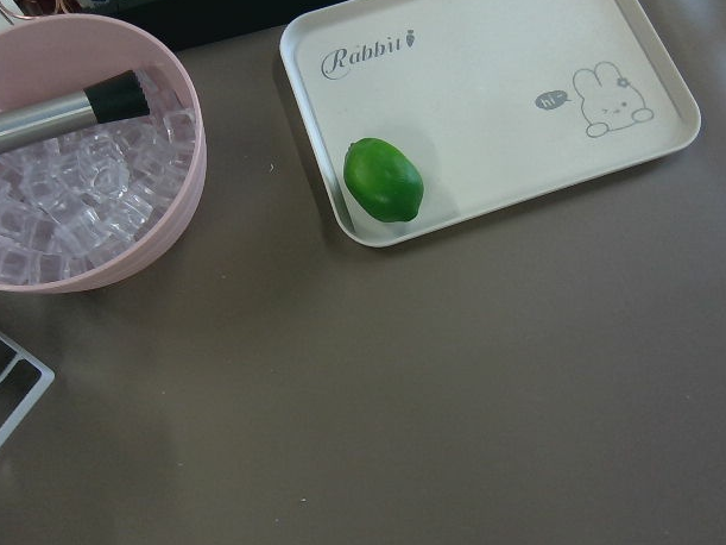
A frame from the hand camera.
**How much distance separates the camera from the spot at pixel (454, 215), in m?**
It's about 0.434 m away.

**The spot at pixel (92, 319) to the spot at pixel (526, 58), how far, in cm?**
It comes to 41.2 cm.

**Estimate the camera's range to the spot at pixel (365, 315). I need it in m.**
Close to 0.416 m.

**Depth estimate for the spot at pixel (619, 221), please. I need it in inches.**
The spot at pixel (619, 221) sits about 17.0 in away.

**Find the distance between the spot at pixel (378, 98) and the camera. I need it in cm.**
Close to 46.4 cm.

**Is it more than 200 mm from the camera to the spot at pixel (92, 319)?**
Yes

